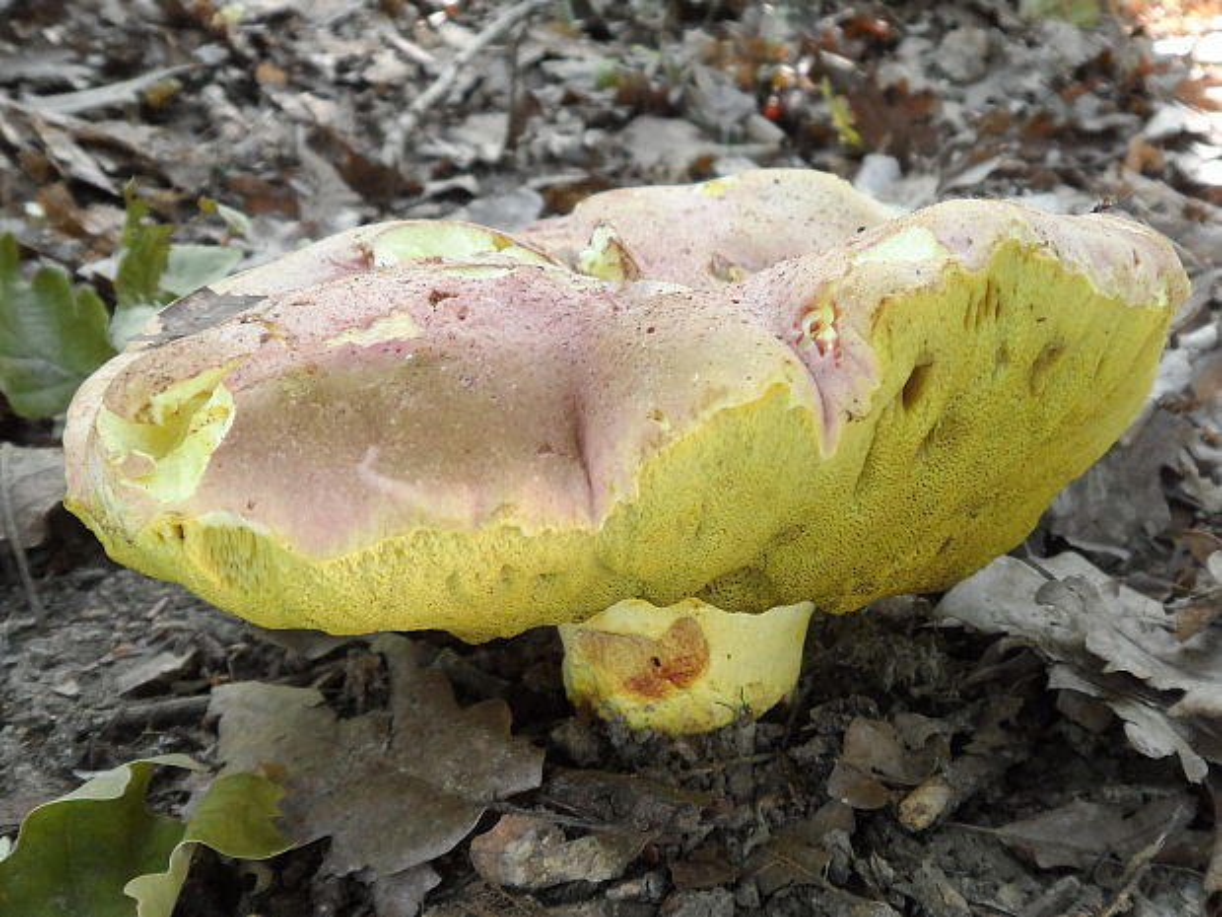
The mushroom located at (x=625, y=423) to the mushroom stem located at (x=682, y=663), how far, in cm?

7.2 centimetres

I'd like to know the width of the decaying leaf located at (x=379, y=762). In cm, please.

3.9 centimetres

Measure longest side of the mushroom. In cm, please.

14.6 centimetres

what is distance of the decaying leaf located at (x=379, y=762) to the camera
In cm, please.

27.9 centimetres

